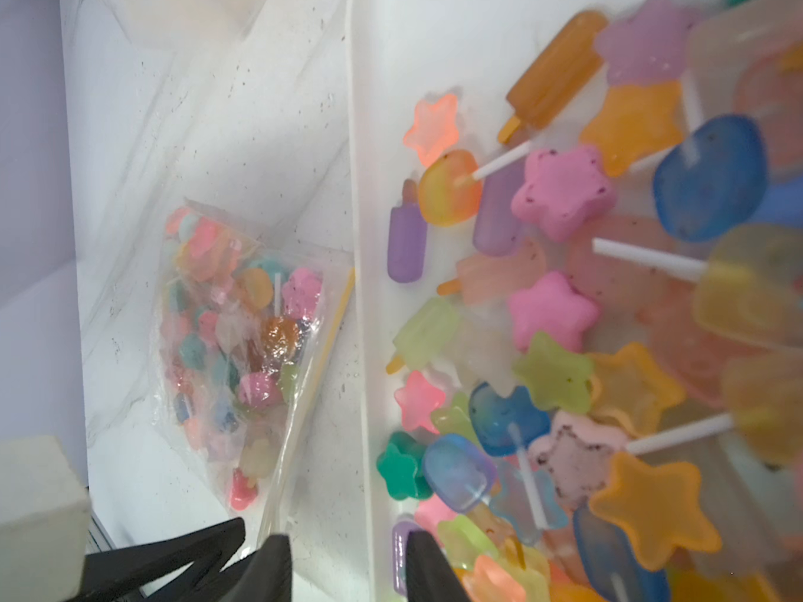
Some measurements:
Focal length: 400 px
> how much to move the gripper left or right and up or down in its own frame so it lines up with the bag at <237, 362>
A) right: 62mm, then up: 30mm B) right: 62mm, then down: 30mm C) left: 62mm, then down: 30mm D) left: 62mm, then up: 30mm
C
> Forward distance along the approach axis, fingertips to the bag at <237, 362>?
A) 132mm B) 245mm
A
